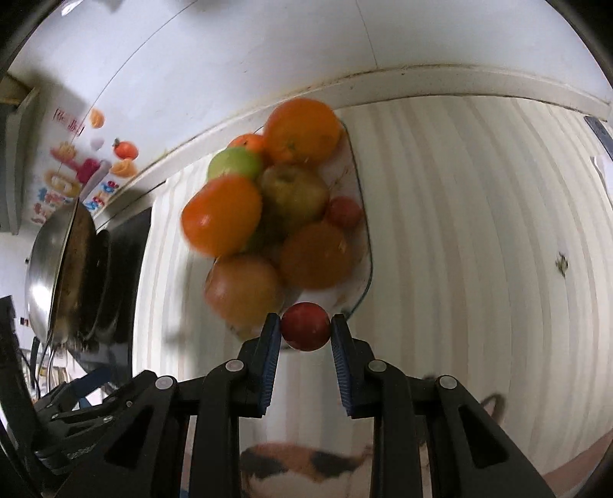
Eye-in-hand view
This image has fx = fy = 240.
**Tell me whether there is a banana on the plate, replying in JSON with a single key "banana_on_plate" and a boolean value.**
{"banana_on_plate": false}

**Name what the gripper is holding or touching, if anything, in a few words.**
a small round red fruit

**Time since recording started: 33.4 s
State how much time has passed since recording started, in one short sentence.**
33.4 seconds have passed since recording started.

**The red-brown apple @ x=243, y=293 — depth?**
Approx. 16.4cm.

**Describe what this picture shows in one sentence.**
A black two-fingered gripper holds a small red round item in front of a plate piled with fruit on a pale striped surface, with a metal pan at the left.

